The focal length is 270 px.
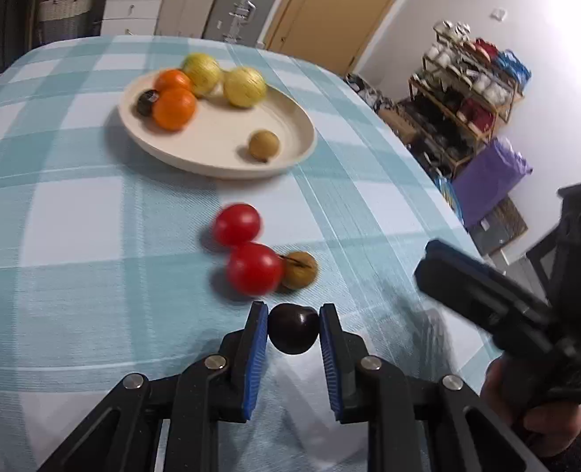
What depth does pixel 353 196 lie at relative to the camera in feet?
0.985

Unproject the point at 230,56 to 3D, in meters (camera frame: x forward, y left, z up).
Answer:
(0.440, 0.119, 0.353)

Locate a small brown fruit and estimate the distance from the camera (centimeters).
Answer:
[299,269], 17.7 centimeters

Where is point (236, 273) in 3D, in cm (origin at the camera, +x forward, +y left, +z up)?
(15.6, 3.2, -2.2)

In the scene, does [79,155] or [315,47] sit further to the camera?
[315,47]

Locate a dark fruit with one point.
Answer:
(146, 102)

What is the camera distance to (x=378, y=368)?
0.237 ft

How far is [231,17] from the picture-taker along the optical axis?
126.3 centimetres

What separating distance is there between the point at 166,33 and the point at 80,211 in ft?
5.764

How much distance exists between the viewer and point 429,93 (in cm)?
154.3

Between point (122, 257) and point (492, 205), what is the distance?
6.013ft

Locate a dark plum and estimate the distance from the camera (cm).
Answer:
(293,328), 11.3 cm

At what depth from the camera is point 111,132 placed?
0.701ft

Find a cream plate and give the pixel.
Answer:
(292, 149)

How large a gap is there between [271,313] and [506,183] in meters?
1.706

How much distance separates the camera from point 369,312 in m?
0.212

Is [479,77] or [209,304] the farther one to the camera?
[479,77]

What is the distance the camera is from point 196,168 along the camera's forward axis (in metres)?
0.198

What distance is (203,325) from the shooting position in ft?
0.506

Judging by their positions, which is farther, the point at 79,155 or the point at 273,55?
the point at 273,55

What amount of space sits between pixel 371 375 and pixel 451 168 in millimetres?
1878

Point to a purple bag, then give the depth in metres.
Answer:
[491, 176], 1.246 metres

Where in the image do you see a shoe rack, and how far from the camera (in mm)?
(470, 93), 1293 mm
